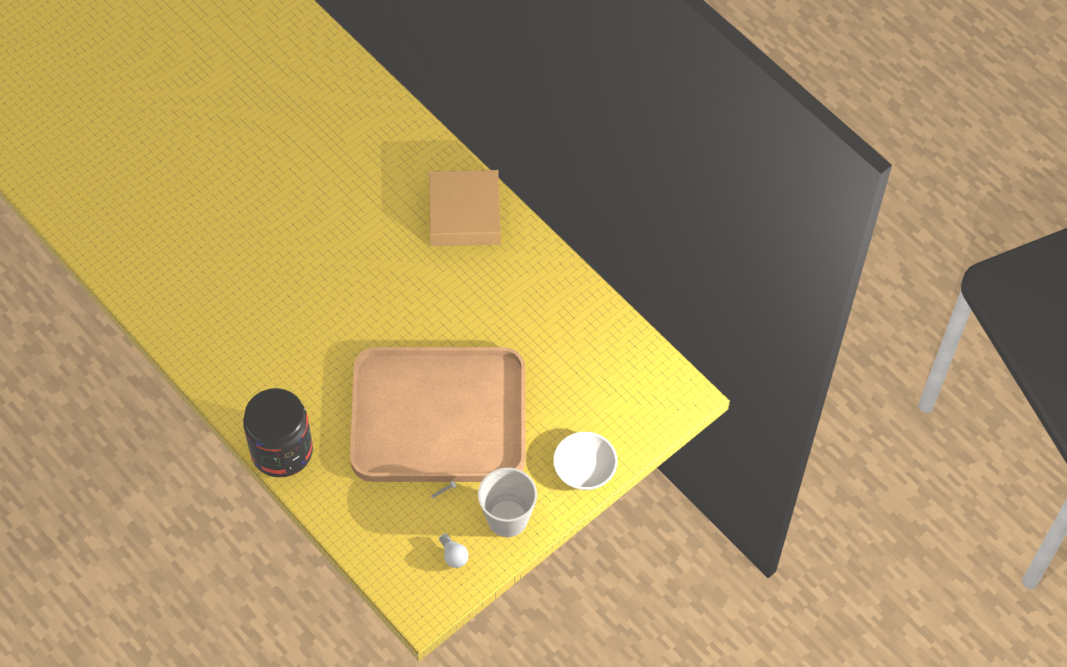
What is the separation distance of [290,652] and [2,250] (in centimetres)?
100.4

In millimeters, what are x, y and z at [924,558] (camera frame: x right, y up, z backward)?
(697, -400, -3790)

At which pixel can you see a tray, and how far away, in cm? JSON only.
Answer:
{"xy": [437, 413], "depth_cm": 286.4}

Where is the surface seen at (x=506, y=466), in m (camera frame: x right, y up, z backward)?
(-0.036, -0.177, -2.828)

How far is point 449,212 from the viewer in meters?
2.983

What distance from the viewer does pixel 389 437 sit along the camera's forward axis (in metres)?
2.847

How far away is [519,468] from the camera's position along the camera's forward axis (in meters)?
2.810

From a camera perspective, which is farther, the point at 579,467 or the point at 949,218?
the point at 949,218

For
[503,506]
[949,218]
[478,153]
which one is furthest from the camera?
[949,218]

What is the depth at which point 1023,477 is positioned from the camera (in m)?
3.869

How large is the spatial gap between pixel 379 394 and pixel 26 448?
123.5cm

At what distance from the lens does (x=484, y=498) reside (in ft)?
9.039

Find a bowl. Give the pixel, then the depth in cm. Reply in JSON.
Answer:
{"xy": [585, 460], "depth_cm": 283.2}

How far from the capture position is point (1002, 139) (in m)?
4.226

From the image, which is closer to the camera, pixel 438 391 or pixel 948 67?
pixel 438 391

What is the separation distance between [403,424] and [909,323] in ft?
4.825

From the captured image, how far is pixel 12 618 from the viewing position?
3717mm

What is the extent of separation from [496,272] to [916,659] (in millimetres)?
1209

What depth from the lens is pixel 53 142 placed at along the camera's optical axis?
3.073 m
